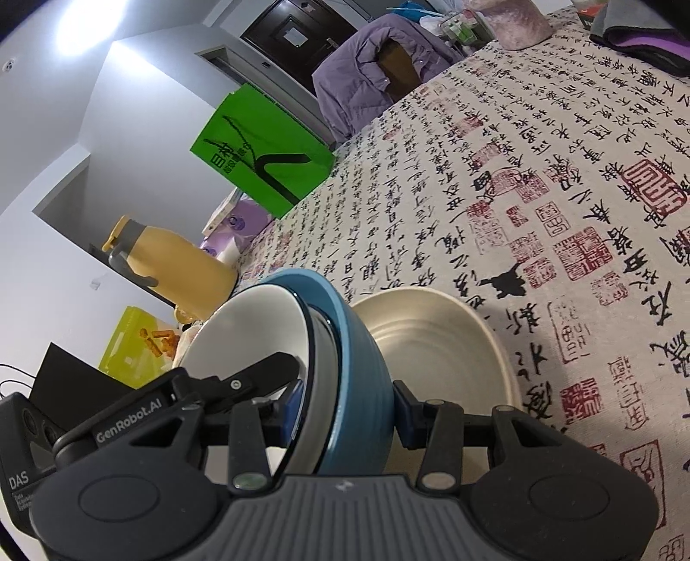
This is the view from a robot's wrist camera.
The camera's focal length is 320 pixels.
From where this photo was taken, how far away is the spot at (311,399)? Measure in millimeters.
Approximately 98 millimeters.
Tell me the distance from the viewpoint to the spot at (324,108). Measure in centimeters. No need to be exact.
111 centimeters, roughly.
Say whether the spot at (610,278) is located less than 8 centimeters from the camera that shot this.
nope
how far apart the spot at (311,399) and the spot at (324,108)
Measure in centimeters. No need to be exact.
Close to 132 centimeters.
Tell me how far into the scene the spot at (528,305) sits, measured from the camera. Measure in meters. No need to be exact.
Estimated at 0.19 meters.
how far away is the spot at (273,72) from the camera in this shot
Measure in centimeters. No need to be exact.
Around 354 centimeters.
